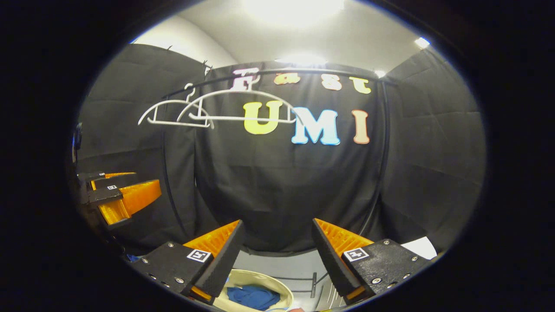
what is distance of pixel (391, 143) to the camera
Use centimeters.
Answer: 71.4 cm
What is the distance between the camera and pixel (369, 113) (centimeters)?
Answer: 87.1 cm
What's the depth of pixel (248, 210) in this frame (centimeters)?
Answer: 92.3 cm
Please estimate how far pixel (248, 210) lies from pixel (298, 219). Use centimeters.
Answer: 38.0 cm
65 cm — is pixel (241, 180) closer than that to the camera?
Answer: no
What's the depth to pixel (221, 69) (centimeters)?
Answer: 109.8 cm
